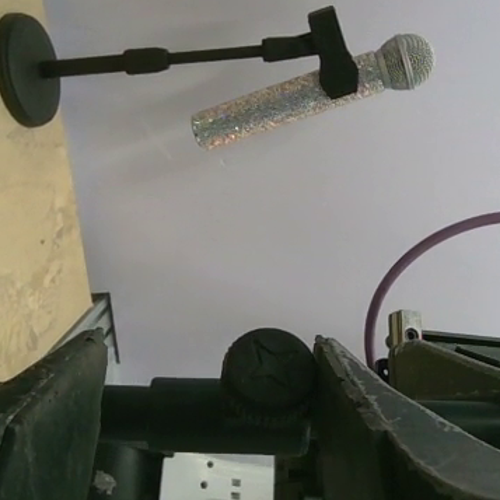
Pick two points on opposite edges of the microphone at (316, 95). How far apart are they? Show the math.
Real size ~ 23.1 cm
Edges: (198, 142), (432, 51)
Size in the image = sqrt((432 - 198)**2 + (142 - 51)**2) = 251 px
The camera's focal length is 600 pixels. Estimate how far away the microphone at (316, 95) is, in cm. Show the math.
Distance from the camera = focal length * real size / size in the image = 600 * 23.1 / 251 = 55.2 cm
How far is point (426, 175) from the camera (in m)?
0.681
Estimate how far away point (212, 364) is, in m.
0.786
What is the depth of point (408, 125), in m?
0.667
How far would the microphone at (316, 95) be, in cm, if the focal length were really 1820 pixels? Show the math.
Distance from the camera = focal length * real size / size in the image = 1820 * 23.1 / 251 = 167.5 cm
